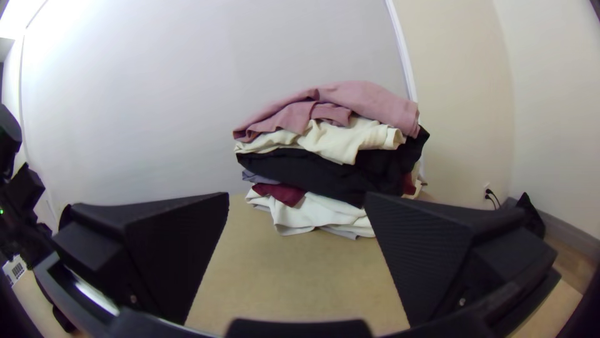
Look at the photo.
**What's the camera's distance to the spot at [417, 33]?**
621 millimetres

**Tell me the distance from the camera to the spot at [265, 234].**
346 millimetres

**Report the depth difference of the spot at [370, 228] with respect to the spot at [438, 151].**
-463 millimetres

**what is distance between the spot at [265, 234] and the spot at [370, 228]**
183 millimetres

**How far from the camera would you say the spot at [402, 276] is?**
65 millimetres

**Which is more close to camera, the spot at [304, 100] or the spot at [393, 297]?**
the spot at [393, 297]

